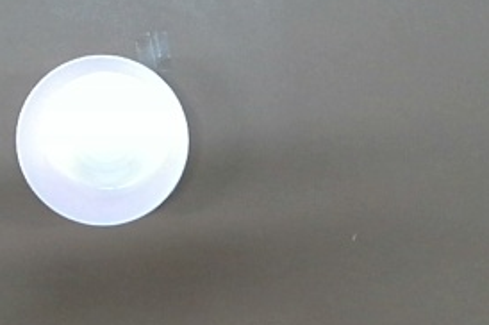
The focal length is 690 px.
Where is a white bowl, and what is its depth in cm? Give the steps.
Position in the image: (100, 129)
Edges: (16, 140), (188, 140)
Size in the image = 188 - 16 = 172 px
True size: about 12.6 cm
Distance from the camera = focal length * true size / size in the image = 690 * 12.6 / 172 = 50.5 cm
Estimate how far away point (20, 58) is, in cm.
51.8
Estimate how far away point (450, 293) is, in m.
0.54
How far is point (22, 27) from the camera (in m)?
0.52
